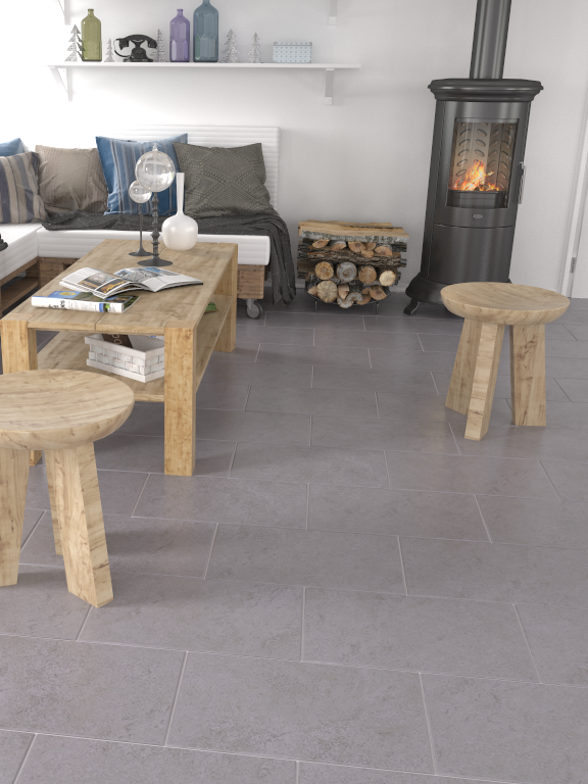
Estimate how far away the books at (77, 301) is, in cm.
298.3
